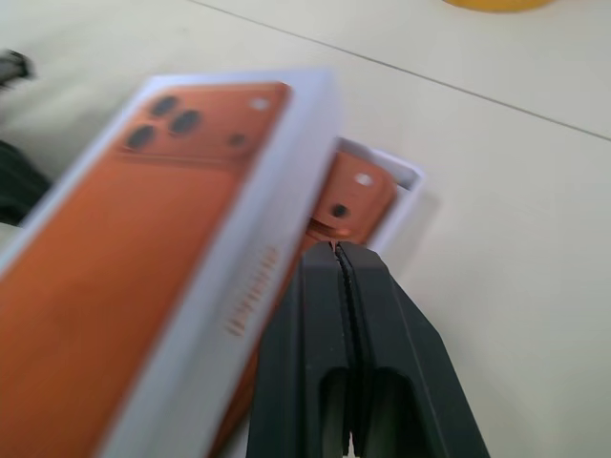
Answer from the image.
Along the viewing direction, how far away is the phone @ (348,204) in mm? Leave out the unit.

153

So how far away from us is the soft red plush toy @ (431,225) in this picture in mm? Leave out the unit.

not visible

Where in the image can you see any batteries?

no batteries in this image

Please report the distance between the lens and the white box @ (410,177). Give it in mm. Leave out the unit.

176

